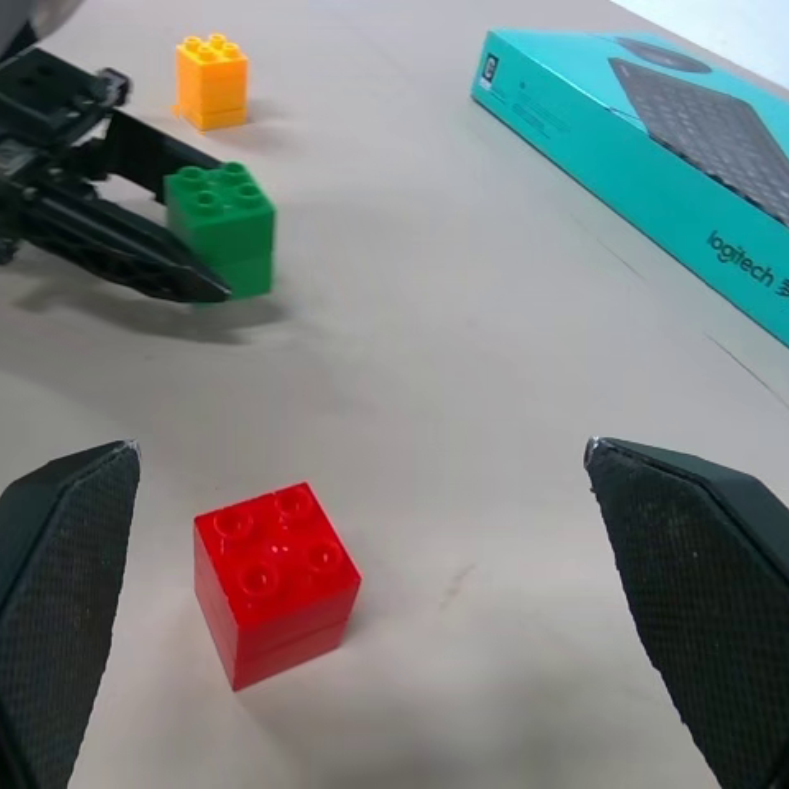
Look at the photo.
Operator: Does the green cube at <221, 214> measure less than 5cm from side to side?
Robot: yes
